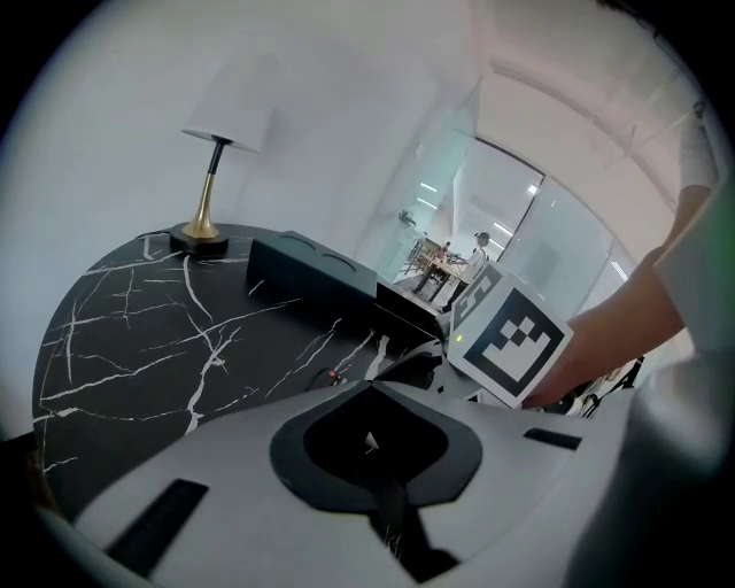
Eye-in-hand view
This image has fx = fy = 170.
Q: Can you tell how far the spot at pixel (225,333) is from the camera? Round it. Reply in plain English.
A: By my estimate, the spot at pixel (225,333) is 18 cm from the camera.
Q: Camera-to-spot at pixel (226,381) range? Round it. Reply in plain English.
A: Measured from the camera, the spot at pixel (226,381) is 14 cm away.
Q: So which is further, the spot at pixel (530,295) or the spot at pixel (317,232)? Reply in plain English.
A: Comparing how far the spot at pixel (530,295) and the spot at pixel (317,232) are from the camera, the farther is the spot at pixel (317,232).
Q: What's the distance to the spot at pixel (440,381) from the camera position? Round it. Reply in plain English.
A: Measured from the camera, the spot at pixel (440,381) is 13 cm away.
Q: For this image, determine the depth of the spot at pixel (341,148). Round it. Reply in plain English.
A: The camera is separated from the spot at pixel (341,148) by 54 cm.
